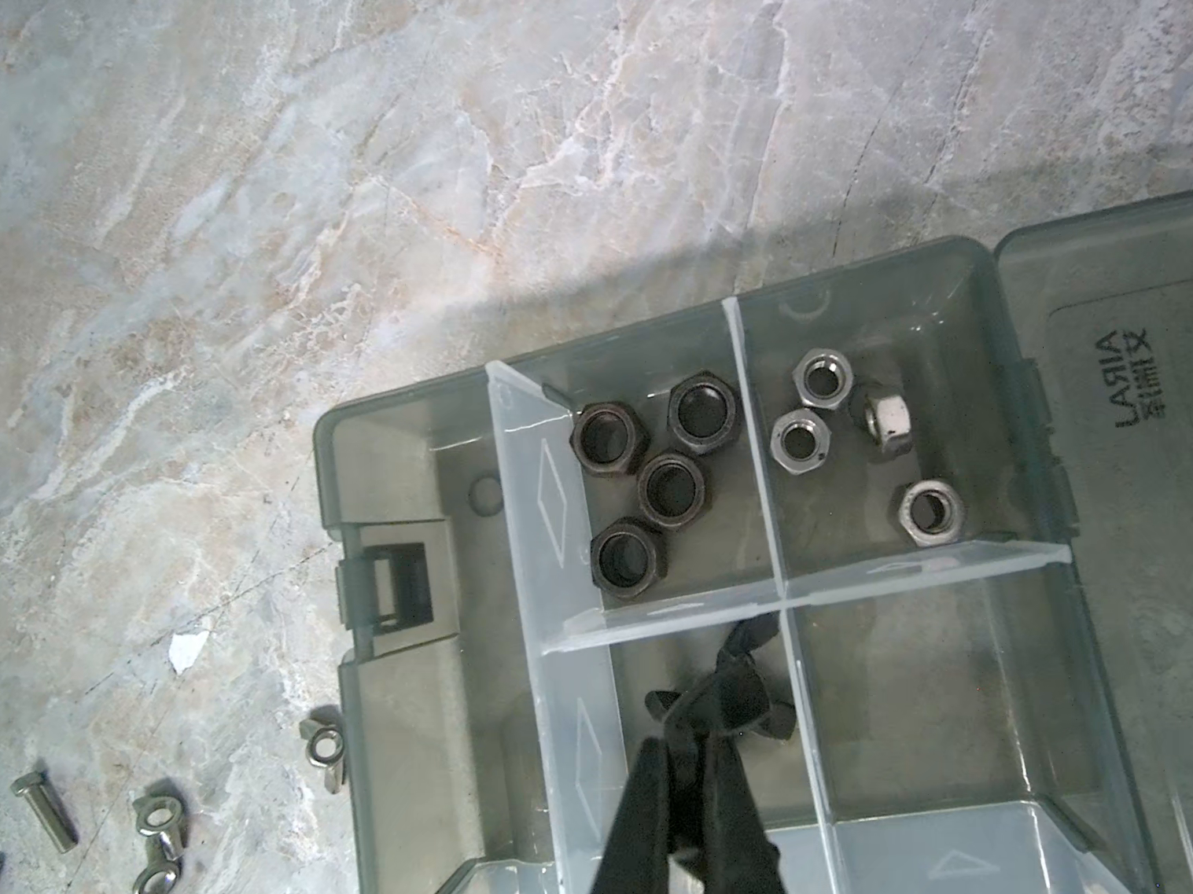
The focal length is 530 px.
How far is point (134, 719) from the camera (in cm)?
21.8
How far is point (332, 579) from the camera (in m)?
0.21
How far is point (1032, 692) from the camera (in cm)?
16.4
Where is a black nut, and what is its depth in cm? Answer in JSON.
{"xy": [607, 440], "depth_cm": 18.3}
